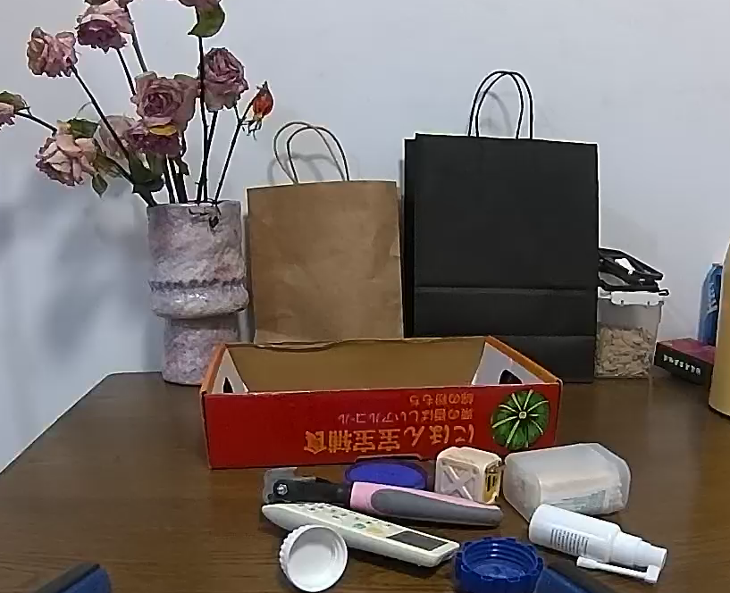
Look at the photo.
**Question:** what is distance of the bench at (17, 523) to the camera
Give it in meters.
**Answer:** 0.447 meters

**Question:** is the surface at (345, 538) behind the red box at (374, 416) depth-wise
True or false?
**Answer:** false

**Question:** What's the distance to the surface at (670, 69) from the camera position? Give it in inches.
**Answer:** 37.5 inches

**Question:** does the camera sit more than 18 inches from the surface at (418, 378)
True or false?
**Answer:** true

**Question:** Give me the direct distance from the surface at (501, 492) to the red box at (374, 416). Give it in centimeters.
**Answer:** 13.2 centimeters

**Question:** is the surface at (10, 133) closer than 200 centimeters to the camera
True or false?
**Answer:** true

